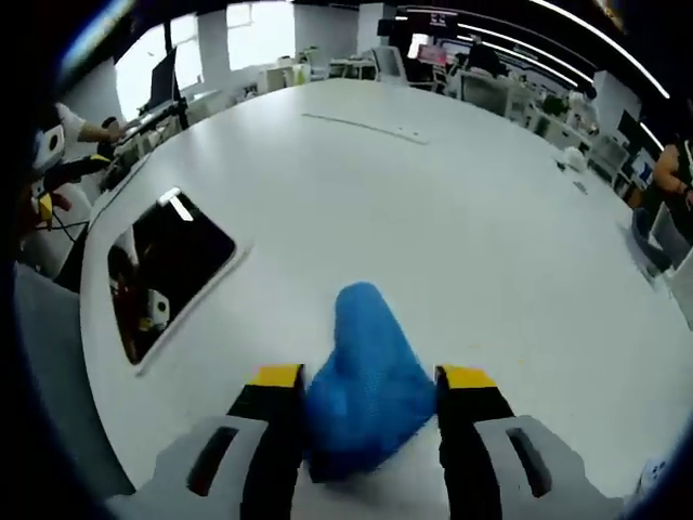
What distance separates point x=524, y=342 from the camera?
5.4 inches
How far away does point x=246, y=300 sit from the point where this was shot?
6.1 inches
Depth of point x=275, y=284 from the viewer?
6.5 inches
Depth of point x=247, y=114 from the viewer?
18.9 inches
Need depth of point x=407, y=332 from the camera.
5.8 inches
